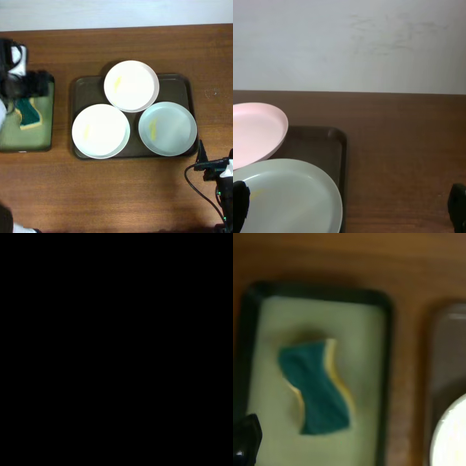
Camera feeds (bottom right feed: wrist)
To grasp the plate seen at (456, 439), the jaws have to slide right.
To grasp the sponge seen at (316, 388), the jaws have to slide left.
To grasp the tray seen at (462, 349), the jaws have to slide right.
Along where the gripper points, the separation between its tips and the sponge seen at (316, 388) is 13.6cm.
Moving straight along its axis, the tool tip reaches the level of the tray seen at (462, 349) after 20.0cm.
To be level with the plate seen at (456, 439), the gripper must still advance 13.5cm.
